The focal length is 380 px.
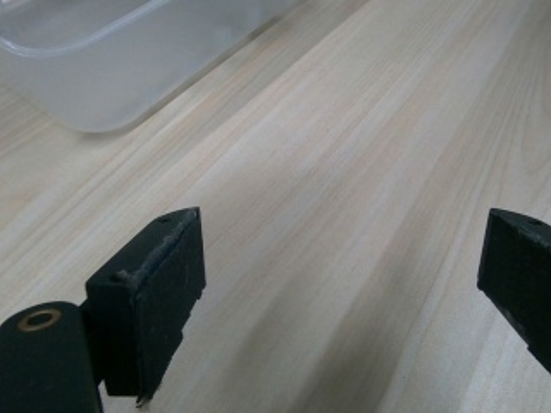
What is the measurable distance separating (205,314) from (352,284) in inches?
2.12

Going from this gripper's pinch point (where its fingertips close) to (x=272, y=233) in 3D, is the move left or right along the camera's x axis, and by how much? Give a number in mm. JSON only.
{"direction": "left", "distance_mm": 21}

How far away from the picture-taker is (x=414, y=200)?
0.509 feet

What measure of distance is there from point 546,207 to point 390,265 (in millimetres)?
77

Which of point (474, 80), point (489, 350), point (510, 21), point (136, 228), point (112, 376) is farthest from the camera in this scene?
point (510, 21)

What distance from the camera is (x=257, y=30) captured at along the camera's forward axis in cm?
21.7

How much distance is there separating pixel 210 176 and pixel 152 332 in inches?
4.07

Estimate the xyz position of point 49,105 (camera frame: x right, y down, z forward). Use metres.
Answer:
(-0.091, -0.041, 0.159)

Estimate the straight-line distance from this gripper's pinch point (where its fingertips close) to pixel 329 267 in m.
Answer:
0.033

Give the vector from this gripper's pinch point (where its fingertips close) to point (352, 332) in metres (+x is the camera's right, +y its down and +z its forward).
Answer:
(0.007, 0.037, 0.017)

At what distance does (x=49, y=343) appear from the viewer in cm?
5.6

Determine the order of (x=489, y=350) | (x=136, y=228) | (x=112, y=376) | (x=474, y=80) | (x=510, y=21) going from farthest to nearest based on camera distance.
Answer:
(x=510, y=21) → (x=474, y=80) → (x=136, y=228) → (x=489, y=350) → (x=112, y=376)

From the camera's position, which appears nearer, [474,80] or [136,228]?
[136,228]

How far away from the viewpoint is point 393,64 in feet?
0.660

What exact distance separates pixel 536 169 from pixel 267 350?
0.471 ft

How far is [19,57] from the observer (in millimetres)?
130

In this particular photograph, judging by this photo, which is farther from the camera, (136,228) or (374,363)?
(136,228)

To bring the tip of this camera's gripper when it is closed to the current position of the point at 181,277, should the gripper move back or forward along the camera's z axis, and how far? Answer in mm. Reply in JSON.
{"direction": "back", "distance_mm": 32}

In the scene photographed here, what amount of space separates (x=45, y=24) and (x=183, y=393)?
214 millimetres

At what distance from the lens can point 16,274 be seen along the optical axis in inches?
5.71

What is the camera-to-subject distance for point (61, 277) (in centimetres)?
14.4

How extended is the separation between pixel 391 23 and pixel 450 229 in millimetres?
141

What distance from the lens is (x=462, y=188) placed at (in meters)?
0.158

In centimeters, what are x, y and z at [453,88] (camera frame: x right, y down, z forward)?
(9.5, -6.3, 19.0)

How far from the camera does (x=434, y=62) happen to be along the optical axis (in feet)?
0.660

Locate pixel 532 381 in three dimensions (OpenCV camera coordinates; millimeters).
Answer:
(86, 59, 117)

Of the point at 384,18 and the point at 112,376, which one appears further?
the point at 384,18
